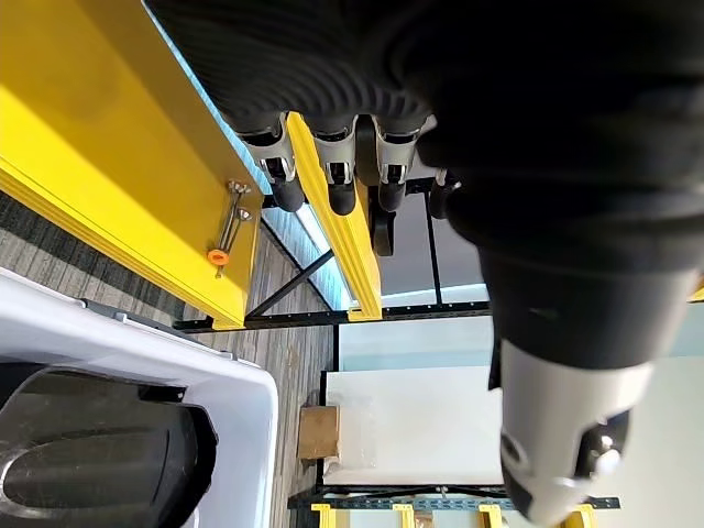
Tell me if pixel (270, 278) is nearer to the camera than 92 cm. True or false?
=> False.
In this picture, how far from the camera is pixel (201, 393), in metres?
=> 0.358
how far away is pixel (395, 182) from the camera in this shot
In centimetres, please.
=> 16.2
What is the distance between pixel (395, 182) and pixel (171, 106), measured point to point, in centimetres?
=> 68.3
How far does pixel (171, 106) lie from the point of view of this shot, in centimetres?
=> 65.5
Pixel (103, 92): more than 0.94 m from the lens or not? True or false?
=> False.
